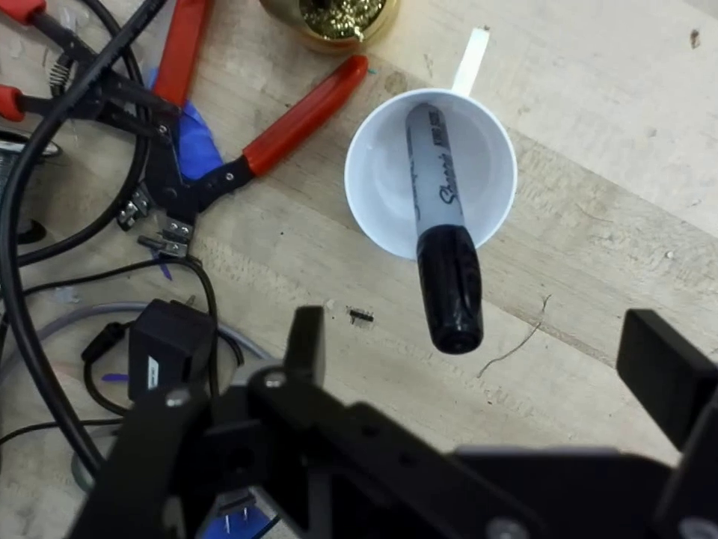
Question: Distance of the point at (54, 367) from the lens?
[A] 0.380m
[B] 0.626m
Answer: [A] 0.380m

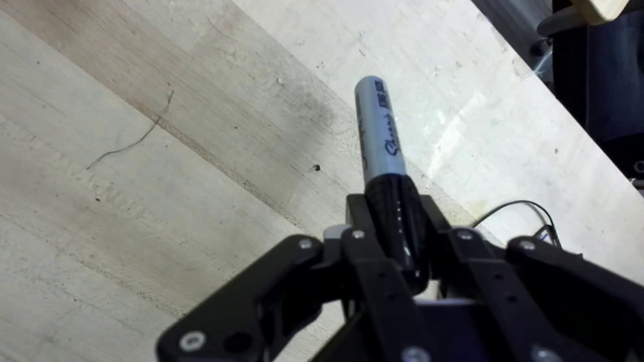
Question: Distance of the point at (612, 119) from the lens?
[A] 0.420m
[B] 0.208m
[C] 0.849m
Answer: [C] 0.849m

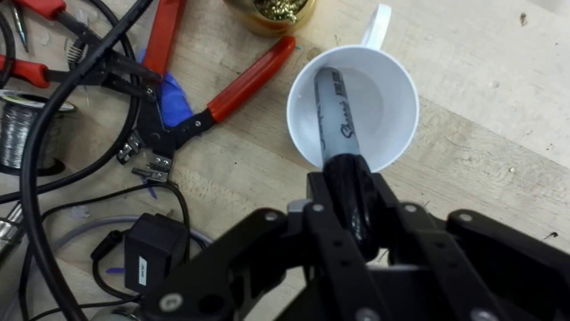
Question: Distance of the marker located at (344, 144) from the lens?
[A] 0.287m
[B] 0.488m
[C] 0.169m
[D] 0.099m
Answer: [C] 0.169m

